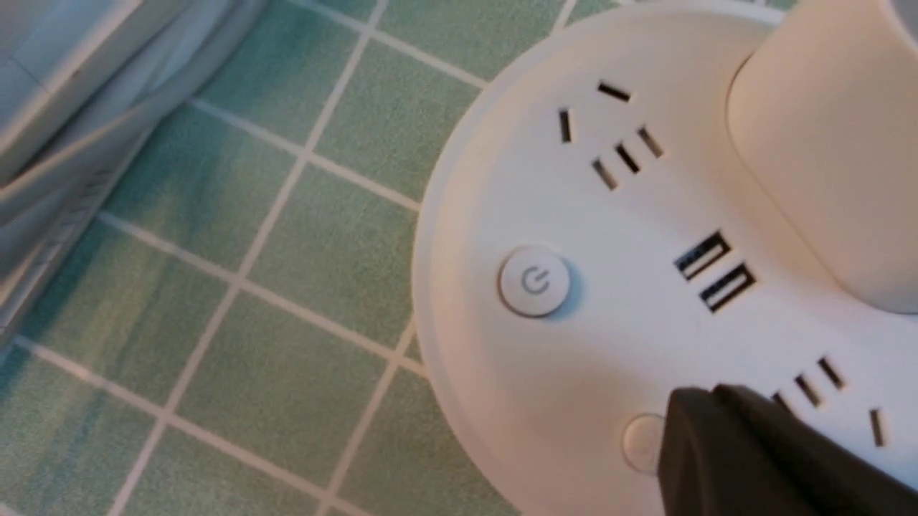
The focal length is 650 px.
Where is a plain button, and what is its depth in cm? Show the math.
Location: (640, 441)
Opposite edges: (636, 470), (646, 413)
Size in pixels = √((646 - 636)² + (470 - 413)²) = 58 px
Actual size ≈ 1.2 cm
Distance from the camera = focal length × actual size / size in pixels = 650 × 1.2 / 58 = 13.4 cm
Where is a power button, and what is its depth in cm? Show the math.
Location: (534, 282)
Opposite edges: (502, 265), (565, 299)
Size in pixels = √((565 - 502)² + (299 - 265)²) = 72 px
Actual size ≈ 1.6 cm
Distance from the camera = focal length × actual size / size in pixels = 650 × 1.6 / 72 = 14.4 cm
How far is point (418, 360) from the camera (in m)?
0.17
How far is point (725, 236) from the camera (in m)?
0.14
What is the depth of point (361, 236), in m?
0.18
